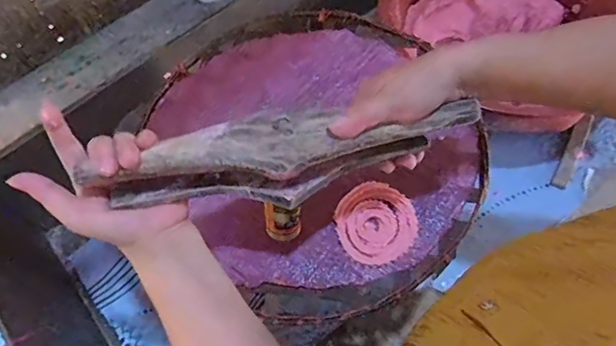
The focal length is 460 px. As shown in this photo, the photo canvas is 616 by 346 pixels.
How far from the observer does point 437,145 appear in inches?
19.37

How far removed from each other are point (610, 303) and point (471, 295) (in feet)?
0.36

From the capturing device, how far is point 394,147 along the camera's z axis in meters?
0.40

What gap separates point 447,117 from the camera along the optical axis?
37.2 centimetres

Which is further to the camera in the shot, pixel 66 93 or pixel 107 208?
pixel 66 93

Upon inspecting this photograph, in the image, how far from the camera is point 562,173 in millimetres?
699

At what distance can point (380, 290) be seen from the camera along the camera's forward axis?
438 millimetres

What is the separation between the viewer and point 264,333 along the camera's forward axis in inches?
14.54

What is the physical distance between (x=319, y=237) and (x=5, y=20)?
1.847 ft

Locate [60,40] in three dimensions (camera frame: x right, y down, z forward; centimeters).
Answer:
(-40.1, -21.4, 74.7)

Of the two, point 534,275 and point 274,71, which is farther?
point 274,71

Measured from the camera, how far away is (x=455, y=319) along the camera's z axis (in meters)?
0.37

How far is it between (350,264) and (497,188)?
0.35 metres

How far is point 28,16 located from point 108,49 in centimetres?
11.6

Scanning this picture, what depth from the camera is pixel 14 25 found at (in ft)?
2.22

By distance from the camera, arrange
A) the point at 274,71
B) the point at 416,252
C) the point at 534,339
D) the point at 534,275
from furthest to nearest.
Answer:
the point at 274,71 > the point at 416,252 > the point at 534,275 > the point at 534,339

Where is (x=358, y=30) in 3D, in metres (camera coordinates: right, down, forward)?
(0.063, -0.179, 0.580)

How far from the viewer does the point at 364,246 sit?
45.2 cm

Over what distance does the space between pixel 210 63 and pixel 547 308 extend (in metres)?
0.45

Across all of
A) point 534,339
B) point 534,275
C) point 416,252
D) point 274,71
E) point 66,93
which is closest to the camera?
point 534,339

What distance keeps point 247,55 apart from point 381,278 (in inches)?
12.38

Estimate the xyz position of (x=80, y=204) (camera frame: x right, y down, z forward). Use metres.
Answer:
(-0.175, 0.024, 0.354)

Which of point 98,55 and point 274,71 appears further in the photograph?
point 98,55
